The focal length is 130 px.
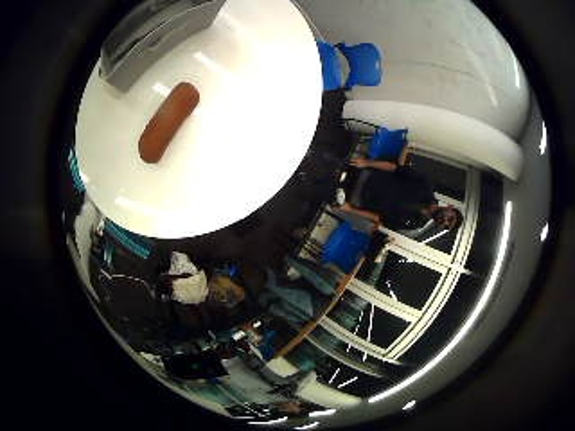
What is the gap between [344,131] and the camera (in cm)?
221.7

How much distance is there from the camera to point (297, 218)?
2.055 meters

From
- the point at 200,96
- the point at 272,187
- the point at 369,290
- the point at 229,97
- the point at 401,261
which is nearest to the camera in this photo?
the point at 200,96

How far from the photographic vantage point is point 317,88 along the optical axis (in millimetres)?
576

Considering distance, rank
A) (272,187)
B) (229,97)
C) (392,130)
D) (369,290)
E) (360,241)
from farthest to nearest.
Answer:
(369,290) > (392,130) > (360,241) > (272,187) > (229,97)

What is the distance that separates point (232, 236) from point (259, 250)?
507 mm

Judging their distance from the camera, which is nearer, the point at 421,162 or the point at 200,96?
the point at 200,96

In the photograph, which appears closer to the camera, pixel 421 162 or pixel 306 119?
pixel 306 119

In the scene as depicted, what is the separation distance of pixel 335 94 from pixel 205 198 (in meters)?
2.110

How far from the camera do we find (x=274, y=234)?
1.758 metres

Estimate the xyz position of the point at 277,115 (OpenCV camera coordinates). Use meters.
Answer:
(-0.106, -0.258, 0.487)

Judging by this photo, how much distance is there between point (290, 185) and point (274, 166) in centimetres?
122.1

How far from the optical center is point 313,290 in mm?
1091

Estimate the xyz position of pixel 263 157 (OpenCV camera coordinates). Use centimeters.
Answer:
(-15.9, -9.5, 49.9)

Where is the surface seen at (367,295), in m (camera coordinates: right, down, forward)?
(1.026, 1.859, 1.633)

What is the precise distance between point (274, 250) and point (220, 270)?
93.1 cm

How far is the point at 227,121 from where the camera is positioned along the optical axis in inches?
14.31

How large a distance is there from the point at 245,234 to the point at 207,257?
1.840 ft

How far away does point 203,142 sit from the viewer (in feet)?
1.090

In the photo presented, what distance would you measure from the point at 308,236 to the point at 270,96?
88.73 inches

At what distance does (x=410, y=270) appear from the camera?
2899 millimetres

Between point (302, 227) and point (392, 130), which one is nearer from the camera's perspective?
point (392, 130)

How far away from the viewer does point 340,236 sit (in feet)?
4.201
